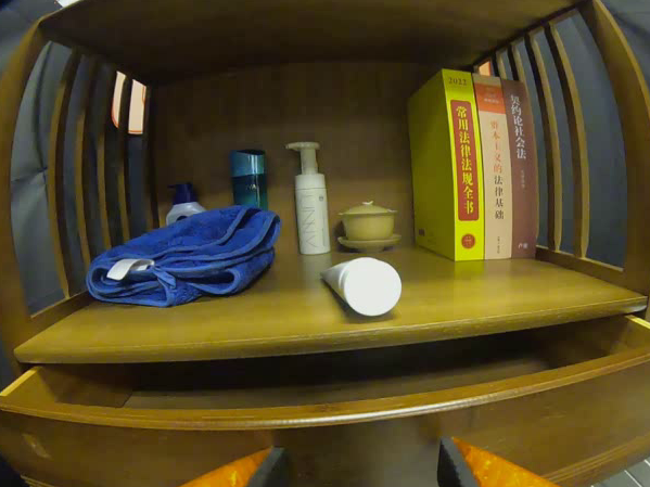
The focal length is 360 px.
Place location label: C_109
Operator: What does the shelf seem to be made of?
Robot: The shelf seems to be made of wood.
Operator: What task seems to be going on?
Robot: The gripper seems to be at an open drawer, perhaps to put something in it or to close it.
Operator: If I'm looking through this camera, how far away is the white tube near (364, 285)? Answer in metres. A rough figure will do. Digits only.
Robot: 0.23
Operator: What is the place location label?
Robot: The place location label is C_109.
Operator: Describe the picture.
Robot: A wooden shelf holds a blue towel, some bottles, a white tube, a lidded cup and three upright books, with an open drawer below and gripper fingers at the bottom edge.
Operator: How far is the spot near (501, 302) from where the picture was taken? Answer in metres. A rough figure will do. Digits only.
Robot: 0.24
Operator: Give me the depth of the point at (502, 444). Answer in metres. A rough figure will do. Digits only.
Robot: 0.12
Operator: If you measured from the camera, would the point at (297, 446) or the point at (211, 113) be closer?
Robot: point at (297, 446)
